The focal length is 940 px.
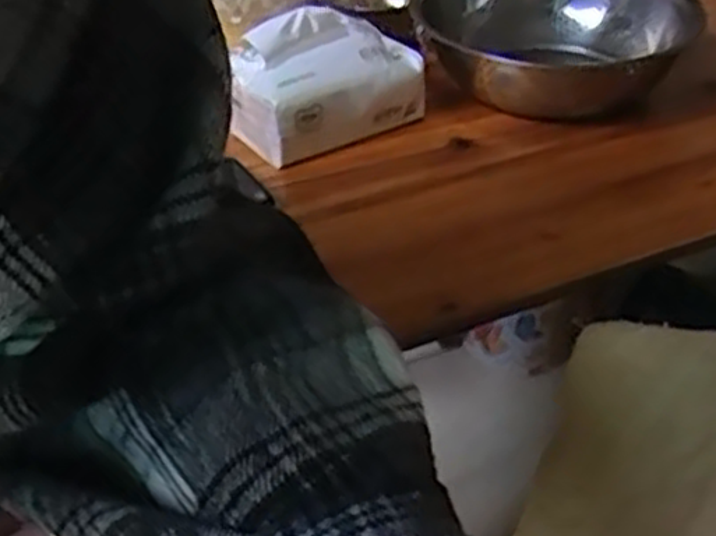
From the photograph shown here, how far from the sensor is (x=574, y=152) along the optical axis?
2.507ft

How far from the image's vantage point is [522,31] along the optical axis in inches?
35.57

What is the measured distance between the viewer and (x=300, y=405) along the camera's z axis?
1.007 feet

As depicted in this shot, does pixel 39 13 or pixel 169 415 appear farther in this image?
pixel 169 415

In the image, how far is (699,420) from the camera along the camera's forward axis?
532 mm

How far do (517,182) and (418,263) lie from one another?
0.437 ft

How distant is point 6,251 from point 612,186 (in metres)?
0.543

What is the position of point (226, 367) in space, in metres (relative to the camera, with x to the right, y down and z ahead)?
(-0.042, 0.032, 0.307)

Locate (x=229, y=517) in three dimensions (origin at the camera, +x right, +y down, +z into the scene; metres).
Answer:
(-0.039, 0.076, 0.291)

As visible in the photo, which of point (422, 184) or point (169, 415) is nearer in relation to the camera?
point (169, 415)

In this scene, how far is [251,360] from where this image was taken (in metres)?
0.305

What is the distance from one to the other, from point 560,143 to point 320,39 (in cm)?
21.5

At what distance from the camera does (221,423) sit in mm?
297

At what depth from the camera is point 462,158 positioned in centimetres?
76.6

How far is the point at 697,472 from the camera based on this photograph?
0.516m

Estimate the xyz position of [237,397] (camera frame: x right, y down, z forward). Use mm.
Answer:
(-37, 41, 299)

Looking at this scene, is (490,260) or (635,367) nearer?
(635,367)

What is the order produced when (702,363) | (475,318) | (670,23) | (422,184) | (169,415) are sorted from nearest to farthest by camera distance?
1. (169,415)
2. (702,363)
3. (475,318)
4. (422,184)
5. (670,23)

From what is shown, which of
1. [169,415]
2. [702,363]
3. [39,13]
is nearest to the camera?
[39,13]

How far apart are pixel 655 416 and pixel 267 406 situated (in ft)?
1.085

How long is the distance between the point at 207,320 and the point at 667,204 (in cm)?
48.2

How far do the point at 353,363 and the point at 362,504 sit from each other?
6.5 centimetres

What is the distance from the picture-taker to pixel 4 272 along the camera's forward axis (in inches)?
10.77
